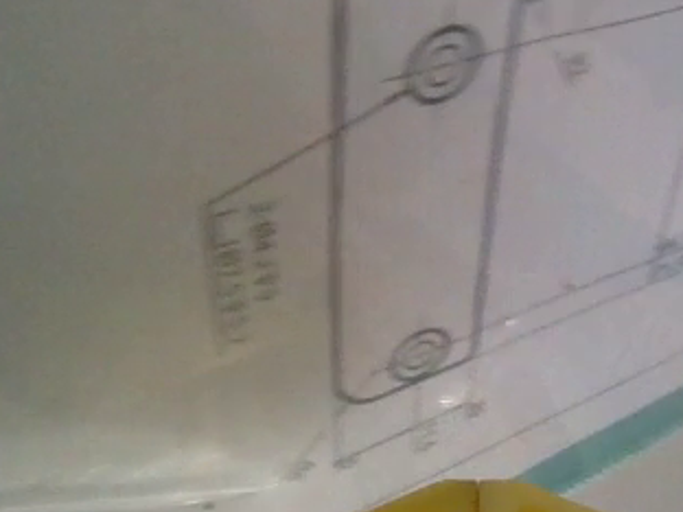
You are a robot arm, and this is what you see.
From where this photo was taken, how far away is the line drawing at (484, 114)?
Close to 9.1 centimeters.
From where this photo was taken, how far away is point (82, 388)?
Close to 8.7 centimeters.
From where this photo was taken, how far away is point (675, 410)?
Close to 16.8 centimeters.
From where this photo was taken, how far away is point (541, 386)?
Close to 13.3 centimeters.
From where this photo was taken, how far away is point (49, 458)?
Close to 9.1 centimeters.
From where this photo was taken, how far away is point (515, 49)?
Close to 8.7 centimeters.
